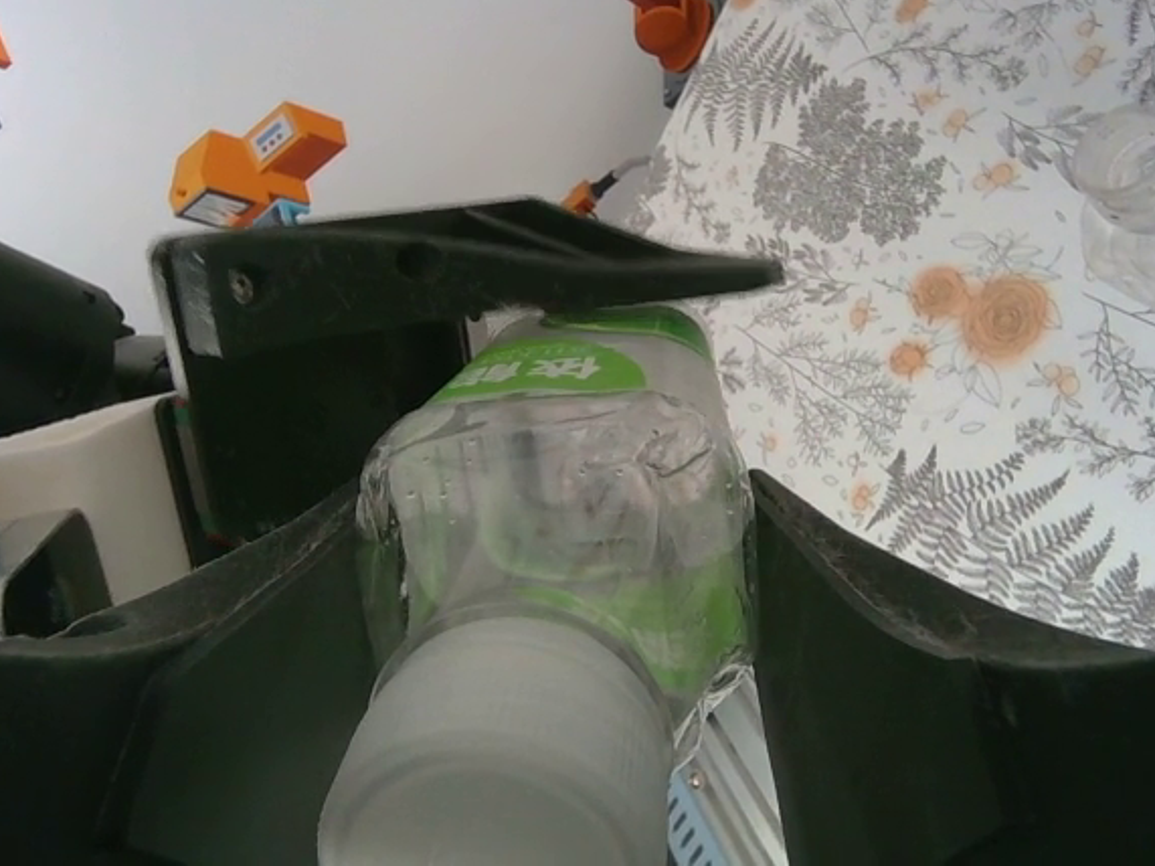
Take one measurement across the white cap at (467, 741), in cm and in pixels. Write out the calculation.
True size ≈ 3.8 cm
Edges: (352, 741), (668, 741)
Apparent size = 668 − 352 = 316 px
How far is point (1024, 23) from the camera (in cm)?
41.8
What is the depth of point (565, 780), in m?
0.084
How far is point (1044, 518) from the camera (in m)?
0.362
